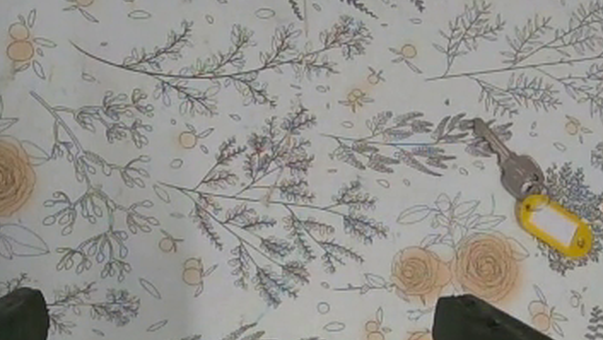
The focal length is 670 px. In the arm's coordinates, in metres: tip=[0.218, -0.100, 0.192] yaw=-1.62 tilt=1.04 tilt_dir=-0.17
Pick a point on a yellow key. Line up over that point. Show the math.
Yellow key: at (559, 228)
Where the gripper would land: (170, 316)
Gap right in the picture ≈ 0.215 m
Gap up in the picture ≈ 0.050 m
Picture right, in the arm's axes = (cos(yaw), sin(yaw)) = (cos(-1.62), sin(-1.62)) = (-0.049, -0.999)
Picture up, in the arm's axes = (-sin(yaw), cos(yaw)) = (0.999, -0.049)
Move = gap right × picture right + gap up × picture up = 0.215 × (-0.049, -0.999) + 0.050 × (0.999, -0.049) = (0.039, -0.217) m
New position = tip + move = (0.218, -0.100) + (0.039, -0.217) = (0.257, -0.317) m
Length of the move = √(0.039² + (-0.217)²) = 0.220 m
Lined up to begin with (within 0.02 m)? 0.220 ≥ 0.02, so no
